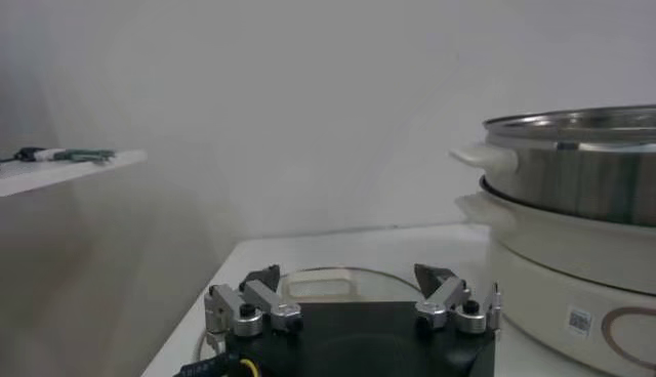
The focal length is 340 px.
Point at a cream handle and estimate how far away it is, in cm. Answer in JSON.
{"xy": [495, 159], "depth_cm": 33.2}
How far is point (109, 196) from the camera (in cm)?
69.2
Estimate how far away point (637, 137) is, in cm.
24.2
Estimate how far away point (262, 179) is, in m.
0.680
